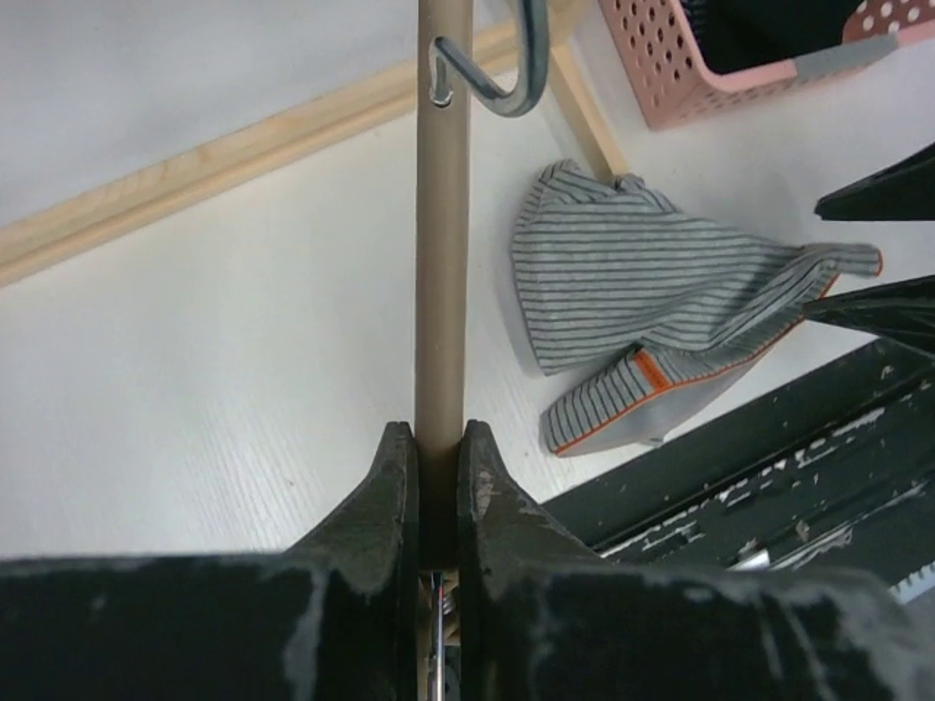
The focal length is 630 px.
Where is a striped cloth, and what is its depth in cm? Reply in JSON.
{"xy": [663, 294], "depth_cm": 39.3}
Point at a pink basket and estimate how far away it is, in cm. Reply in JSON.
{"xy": [681, 90], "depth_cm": 40.5}
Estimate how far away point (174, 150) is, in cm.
40.1
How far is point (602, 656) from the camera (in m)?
0.04
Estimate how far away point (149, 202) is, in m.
0.38
